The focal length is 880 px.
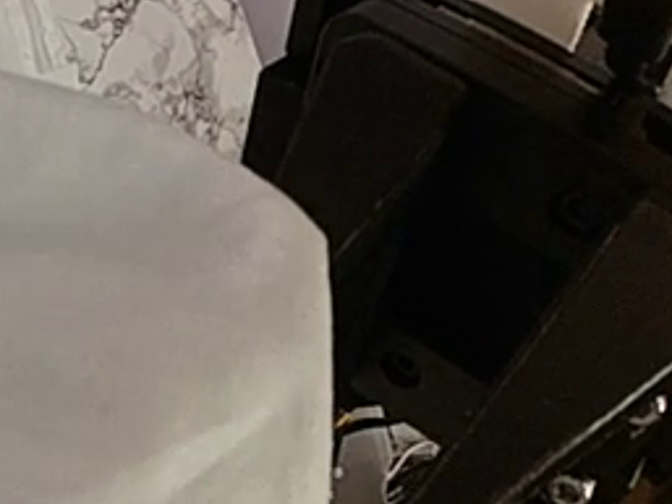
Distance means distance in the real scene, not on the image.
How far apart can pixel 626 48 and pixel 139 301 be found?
3.13 inches

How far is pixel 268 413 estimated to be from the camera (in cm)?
8.3

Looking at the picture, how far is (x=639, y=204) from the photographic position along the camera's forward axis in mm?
110

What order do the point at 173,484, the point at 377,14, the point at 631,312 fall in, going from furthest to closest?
the point at 377,14
the point at 631,312
the point at 173,484

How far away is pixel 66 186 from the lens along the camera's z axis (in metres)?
0.089

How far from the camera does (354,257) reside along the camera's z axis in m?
0.121

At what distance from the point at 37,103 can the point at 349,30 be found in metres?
0.050

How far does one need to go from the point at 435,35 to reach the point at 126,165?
0.178 ft

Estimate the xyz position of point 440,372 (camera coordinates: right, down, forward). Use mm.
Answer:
(18, 20, 146)

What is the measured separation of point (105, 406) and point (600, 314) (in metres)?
0.057

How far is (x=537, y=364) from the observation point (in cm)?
9.7

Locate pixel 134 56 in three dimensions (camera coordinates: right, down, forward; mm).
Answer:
(-105, -106, 456)

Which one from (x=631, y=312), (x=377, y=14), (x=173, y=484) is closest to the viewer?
(x=173, y=484)

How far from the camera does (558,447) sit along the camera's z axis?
93mm

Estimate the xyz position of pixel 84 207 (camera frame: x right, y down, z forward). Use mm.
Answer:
(-26, -5, 88)

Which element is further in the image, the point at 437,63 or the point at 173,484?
the point at 437,63

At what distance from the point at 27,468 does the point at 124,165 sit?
0.035 m

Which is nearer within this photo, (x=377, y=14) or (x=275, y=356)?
(x=275, y=356)

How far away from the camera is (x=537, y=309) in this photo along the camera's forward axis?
0.445 feet

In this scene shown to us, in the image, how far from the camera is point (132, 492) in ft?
0.242

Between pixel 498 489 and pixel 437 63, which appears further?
pixel 437 63

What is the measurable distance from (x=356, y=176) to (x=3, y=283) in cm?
5.2

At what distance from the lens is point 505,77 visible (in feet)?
0.398
